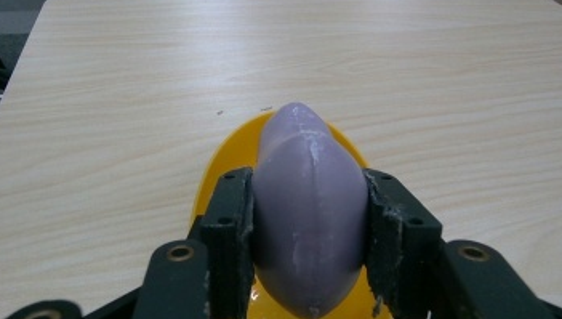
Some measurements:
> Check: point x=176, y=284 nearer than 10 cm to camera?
yes
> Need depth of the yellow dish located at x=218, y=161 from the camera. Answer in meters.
roughly 0.164 m
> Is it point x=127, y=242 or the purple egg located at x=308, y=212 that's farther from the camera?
point x=127, y=242
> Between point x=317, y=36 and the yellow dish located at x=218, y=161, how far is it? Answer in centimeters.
roughly 20.8 cm
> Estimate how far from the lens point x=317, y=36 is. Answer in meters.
roughly 0.326 m
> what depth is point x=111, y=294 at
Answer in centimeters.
roughly 16.9 cm
